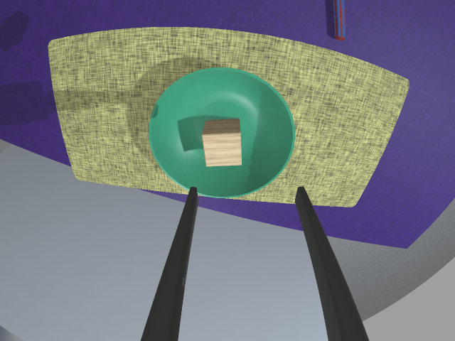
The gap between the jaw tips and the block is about 123 mm.
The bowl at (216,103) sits 166 mm from the gripper's fingertips.
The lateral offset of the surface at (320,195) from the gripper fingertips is 149 mm to the right.
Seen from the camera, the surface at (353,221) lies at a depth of 413 mm.
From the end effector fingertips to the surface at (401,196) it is 425 mm.
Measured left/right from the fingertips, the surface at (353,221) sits 252 mm to the right.
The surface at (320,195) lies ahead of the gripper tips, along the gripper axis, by 168 mm.
